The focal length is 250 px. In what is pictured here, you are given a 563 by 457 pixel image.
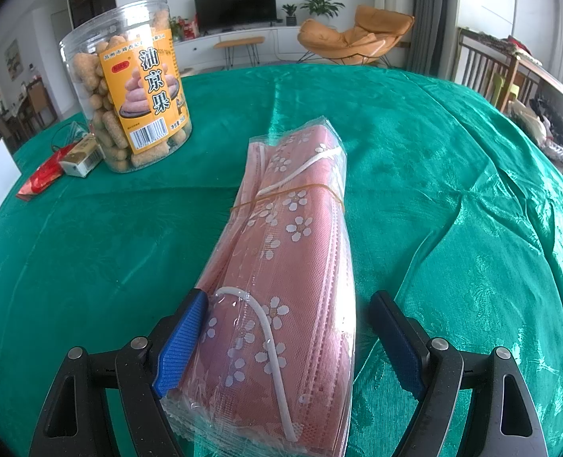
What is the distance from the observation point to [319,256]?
97mm

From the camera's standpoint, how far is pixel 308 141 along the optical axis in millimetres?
146

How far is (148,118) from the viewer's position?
0.175 metres

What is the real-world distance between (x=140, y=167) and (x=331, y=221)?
0.190 metres

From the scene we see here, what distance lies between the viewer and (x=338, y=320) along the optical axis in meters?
0.084

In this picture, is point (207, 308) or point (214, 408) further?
point (207, 308)

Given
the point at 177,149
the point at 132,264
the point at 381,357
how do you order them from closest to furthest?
the point at 381,357 < the point at 132,264 < the point at 177,149

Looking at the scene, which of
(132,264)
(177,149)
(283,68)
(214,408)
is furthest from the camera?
(283,68)

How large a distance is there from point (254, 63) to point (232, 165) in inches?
97.34

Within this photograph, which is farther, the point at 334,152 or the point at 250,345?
the point at 334,152

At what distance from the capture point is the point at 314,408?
65 millimetres

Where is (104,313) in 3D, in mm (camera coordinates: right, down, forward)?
(-109, 52, 116)

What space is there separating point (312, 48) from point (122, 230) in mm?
1716

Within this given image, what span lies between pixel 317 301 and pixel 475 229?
0.140 m

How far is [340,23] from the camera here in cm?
176.3

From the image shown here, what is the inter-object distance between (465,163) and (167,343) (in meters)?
0.266

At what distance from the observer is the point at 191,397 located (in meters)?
0.074

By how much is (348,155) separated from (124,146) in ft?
0.652

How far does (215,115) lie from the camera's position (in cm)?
25.7

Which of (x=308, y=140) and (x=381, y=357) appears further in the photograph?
(x=308, y=140)

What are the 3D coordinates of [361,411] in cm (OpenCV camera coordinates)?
(3.5, 8.2, 8.3)

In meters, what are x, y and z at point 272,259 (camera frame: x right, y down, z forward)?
(-0.004, 0.013, 0.103)

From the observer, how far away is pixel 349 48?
3.907 feet
